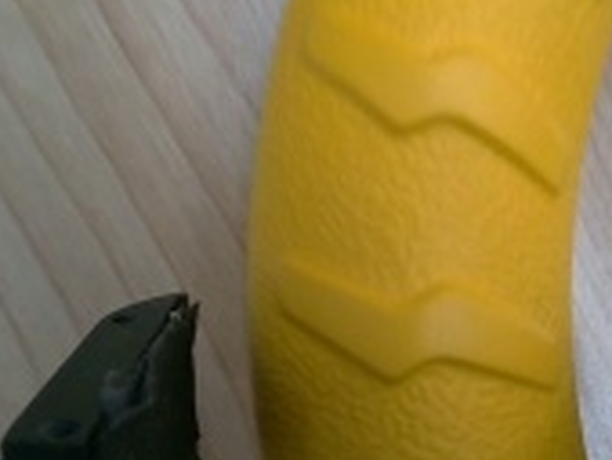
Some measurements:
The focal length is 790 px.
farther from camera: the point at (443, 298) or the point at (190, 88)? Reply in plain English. Of the point at (443, 298) and the point at (190, 88), the more distant from the viewpoint is the point at (190, 88).
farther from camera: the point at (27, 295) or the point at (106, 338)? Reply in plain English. Of the point at (27, 295) and the point at (106, 338), the more distant from the viewpoint is the point at (27, 295).
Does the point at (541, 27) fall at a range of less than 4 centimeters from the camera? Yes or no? no
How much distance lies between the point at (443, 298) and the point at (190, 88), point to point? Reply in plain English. Between the point at (443, 298) and the point at (190, 88), the distance is 6.9 centimeters.
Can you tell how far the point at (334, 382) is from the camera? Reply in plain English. Measured from the camera, the point at (334, 382) is 7.5 centimeters away.
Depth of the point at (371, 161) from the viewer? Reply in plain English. The camera is separated from the point at (371, 161) by 7.4 centimeters.
